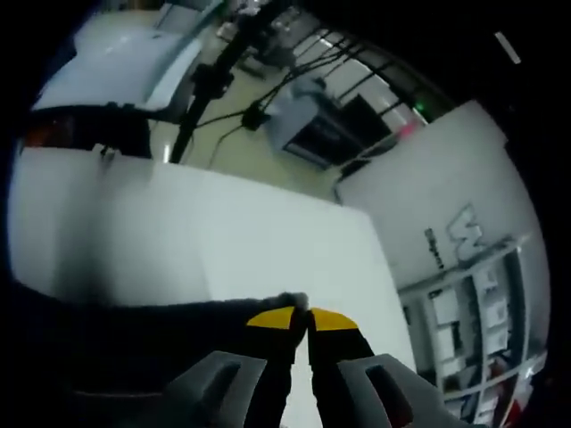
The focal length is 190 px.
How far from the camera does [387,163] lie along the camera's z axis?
2222 millimetres

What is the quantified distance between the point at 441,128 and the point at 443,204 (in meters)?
0.99

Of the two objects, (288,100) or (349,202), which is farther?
(349,202)

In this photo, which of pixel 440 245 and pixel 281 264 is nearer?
pixel 281 264

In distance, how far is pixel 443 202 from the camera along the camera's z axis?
1776 mm

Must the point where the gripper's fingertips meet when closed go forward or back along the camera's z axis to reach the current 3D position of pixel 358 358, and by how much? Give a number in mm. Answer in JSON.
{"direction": "back", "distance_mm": 68}

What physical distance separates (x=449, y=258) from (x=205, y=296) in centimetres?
247.5

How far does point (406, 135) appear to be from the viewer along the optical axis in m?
1.83

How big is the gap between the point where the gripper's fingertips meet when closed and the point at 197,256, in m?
0.18

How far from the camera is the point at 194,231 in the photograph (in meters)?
0.24

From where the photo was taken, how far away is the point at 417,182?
6.528ft

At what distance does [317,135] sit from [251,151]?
711mm

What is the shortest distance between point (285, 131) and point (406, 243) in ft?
6.43

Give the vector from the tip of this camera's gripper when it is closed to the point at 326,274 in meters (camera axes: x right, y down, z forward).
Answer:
(0.055, 0.063, 0.285)

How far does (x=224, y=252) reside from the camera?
0.862 feet

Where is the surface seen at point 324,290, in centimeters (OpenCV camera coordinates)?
(5.7, 14.6, 38.2)

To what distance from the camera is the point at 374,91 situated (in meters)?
2.85

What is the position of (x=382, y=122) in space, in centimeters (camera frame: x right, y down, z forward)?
(142.9, -167.3, 264.6)

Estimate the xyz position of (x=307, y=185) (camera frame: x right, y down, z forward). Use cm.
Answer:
(11.8, -43.6, 222.1)

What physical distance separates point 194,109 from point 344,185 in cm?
252.7

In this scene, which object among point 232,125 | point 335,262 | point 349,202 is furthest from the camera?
point 349,202

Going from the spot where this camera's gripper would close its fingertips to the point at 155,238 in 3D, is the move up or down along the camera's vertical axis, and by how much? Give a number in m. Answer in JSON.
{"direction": "up", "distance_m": 0.034}

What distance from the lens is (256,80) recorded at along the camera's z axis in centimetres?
273.0

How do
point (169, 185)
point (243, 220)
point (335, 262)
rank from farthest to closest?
point (335, 262)
point (243, 220)
point (169, 185)

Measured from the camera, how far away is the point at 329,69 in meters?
3.46

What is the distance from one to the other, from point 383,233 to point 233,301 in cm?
238.8

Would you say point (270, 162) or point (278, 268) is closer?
point (278, 268)
